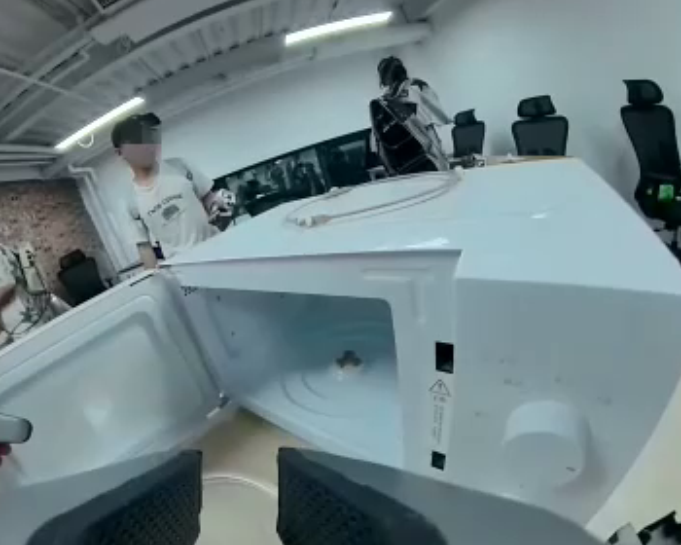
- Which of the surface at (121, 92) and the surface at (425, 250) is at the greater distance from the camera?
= surface at (121, 92)
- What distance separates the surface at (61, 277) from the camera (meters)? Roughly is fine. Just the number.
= 2.5
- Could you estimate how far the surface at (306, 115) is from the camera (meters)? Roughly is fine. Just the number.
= 3.9
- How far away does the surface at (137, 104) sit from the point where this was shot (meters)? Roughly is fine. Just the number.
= 2.5
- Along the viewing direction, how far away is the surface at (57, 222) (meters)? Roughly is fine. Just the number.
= 2.8
